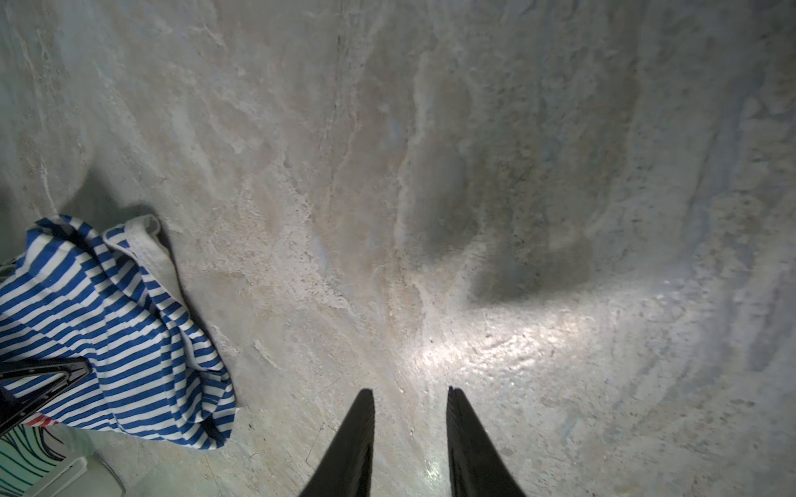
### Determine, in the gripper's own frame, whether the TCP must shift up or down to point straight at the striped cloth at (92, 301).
Down.

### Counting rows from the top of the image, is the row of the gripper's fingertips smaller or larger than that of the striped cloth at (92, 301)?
Larger.

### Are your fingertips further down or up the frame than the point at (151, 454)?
Up.

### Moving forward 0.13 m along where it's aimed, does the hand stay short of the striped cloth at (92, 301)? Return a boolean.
False

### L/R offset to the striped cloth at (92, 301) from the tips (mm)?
Left by 217 mm.

